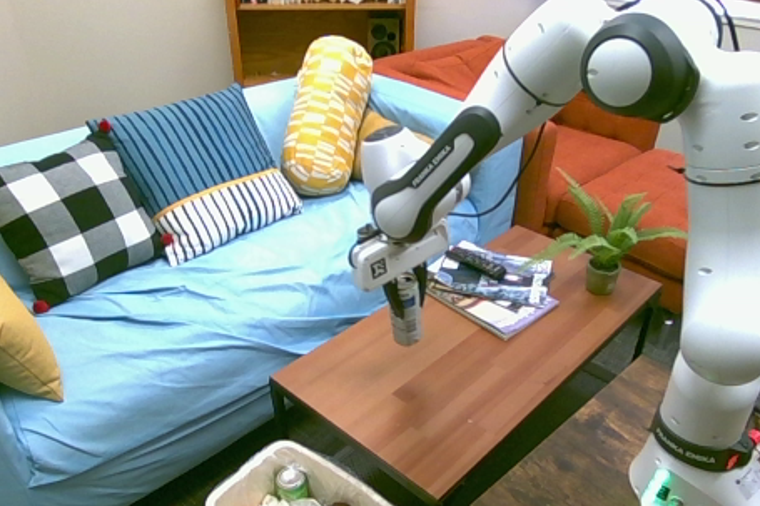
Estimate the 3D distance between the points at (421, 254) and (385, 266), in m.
0.082
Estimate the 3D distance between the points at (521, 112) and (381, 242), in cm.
37.2
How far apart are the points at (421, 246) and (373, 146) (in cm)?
21.9
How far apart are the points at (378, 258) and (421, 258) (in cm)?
10.0
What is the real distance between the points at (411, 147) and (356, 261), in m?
0.213
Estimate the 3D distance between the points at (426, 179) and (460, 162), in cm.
5.7
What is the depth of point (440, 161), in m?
0.899
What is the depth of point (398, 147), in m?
1.037
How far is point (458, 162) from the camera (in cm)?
88.9
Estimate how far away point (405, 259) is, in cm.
117.3
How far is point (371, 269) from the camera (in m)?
1.133
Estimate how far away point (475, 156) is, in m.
0.874
